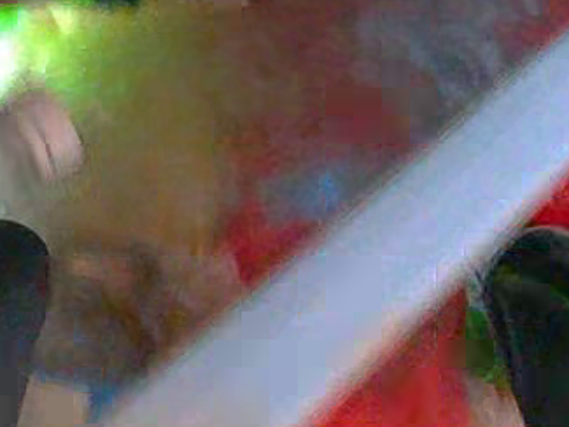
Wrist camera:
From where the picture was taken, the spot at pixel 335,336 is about eighteen centimetres away.
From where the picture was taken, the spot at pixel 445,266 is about nineteen centimetres away.
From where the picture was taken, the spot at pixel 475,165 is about twenty-two centimetres away.
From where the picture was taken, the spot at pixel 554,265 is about nine centimetres away.
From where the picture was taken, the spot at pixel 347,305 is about nineteen centimetres away.
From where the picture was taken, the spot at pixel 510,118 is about twenty-three centimetres away.
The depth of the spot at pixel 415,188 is twenty-one centimetres.
